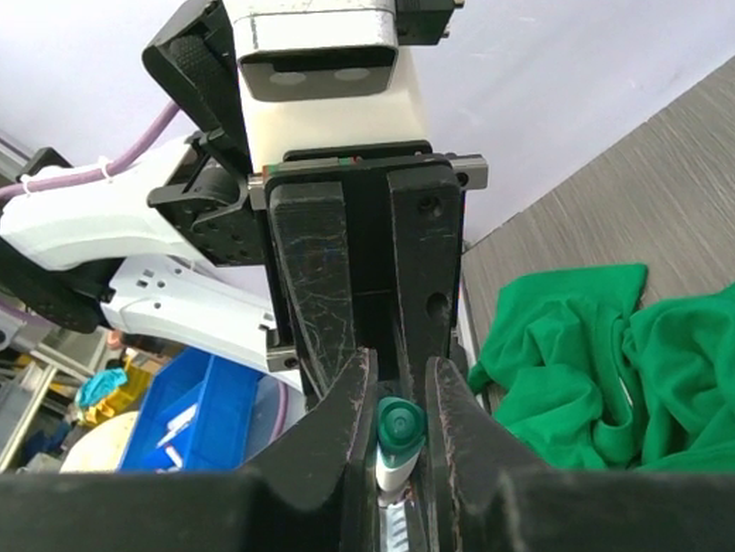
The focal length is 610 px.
Tell me how much more distant the spot at pixel 556,96 is than the spot at pixel 379,187.
A) 483 mm B) 701 mm C) 1019 mm D) 332 mm
Answer: A
Is the spot at pixel 201,303 or the spot at pixel 430,40 the nearer one?
A) the spot at pixel 430,40 B) the spot at pixel 201,303
Answer: A
In this image, which is closer: the spot at pixel 36,426 or the spot at pixel 315,128?
A) the spot at pixel 315,128 B) the spot at pixel 36,426
Answer: A
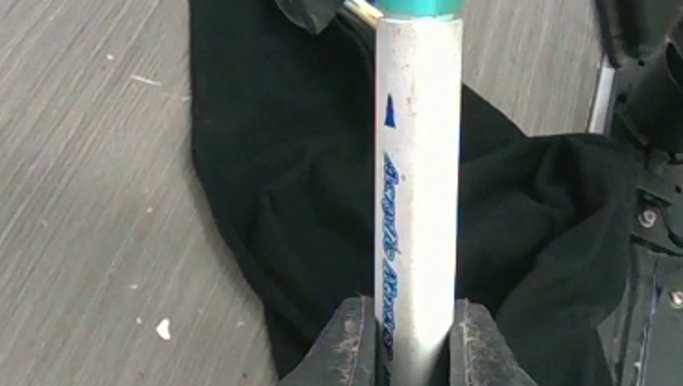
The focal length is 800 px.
In this image, which is closer: the spot at pixel 216,126 or the spot at pixel 150,381?
A) the spot at pixel 216,126 B) the spot at pixel 150,381
Answer: B
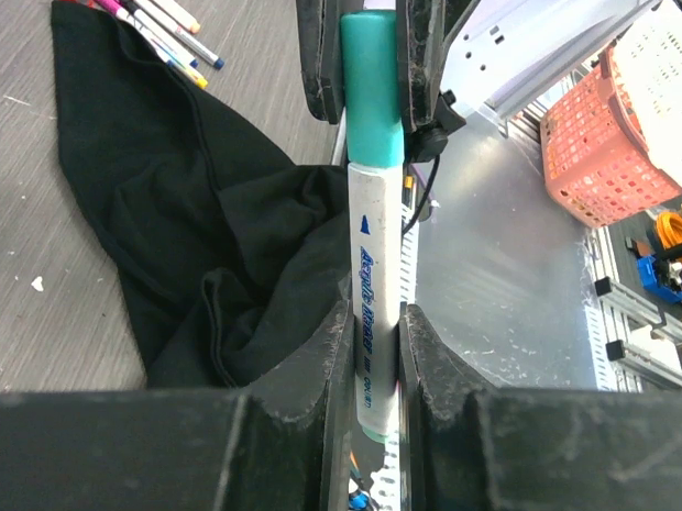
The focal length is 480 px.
In this image, which is closer: the spot at pixel 292,273 or the spot at pixel 153,46?
A) the spot at pixel 153,46 B) the spot at pixel 292,273
Answer: B
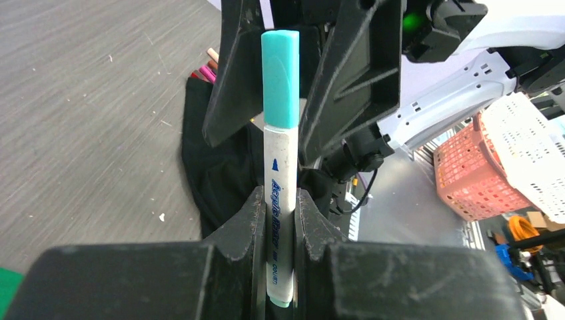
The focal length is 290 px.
In this image, which is closer: the spot at pixel 342,200 or the spot at pixel 168,135?
A) the spot at pixel 342,200 B) the spot at pixel 168,135
Answer: B
